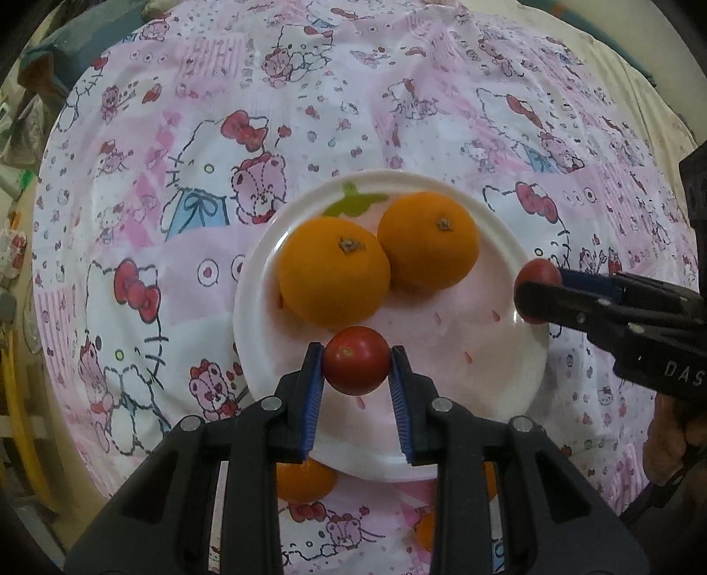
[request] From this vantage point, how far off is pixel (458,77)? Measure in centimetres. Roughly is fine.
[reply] About 25 centimetres
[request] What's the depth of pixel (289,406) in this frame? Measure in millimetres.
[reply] About 79 millimetres
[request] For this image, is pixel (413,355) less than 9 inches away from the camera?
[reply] Yes
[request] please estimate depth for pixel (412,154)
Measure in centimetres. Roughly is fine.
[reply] About 21 centimetres
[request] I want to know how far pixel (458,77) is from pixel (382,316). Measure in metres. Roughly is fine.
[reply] About 0.31 metres
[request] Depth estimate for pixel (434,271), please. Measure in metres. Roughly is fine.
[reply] About 0.15 metres
